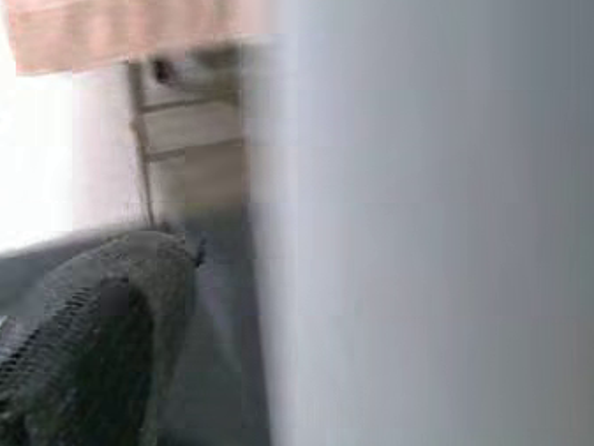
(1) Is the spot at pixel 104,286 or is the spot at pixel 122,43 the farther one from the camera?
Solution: spot at pixel 122,43
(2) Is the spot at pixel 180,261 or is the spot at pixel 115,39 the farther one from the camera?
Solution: spot at pixel 115,39
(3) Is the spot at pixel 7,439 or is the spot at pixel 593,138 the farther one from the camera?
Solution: spot at pixel 7,439
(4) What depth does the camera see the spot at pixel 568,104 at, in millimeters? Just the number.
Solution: 34
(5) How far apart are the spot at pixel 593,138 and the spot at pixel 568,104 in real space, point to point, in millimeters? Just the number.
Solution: 2
